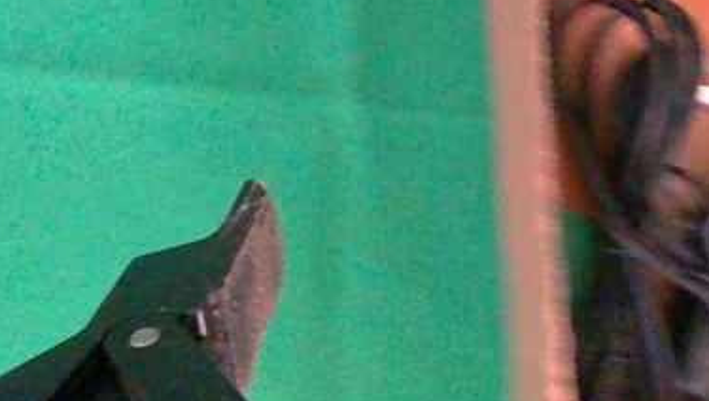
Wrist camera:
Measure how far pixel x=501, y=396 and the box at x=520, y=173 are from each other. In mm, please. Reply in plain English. 81 mm
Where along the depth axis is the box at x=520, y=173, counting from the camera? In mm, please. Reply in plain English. It's 289 mm away.
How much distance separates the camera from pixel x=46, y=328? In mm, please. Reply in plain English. Around 264 mm.
